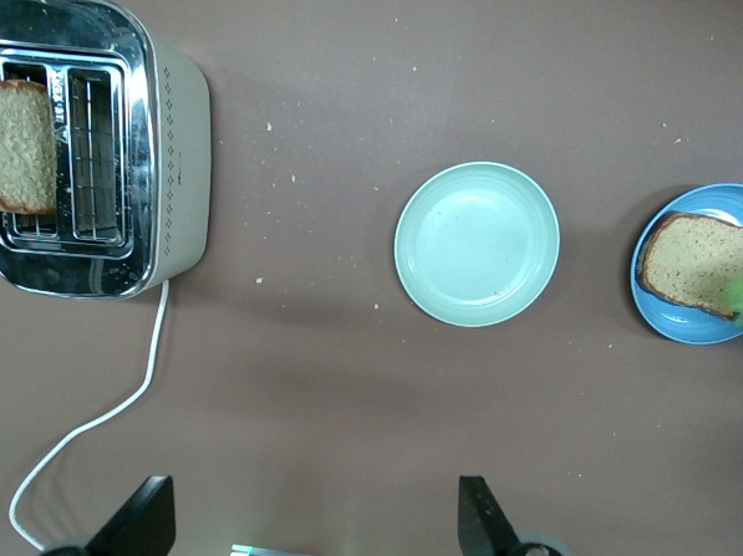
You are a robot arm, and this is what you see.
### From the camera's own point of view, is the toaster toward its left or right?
left

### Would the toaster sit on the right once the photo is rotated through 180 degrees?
yes

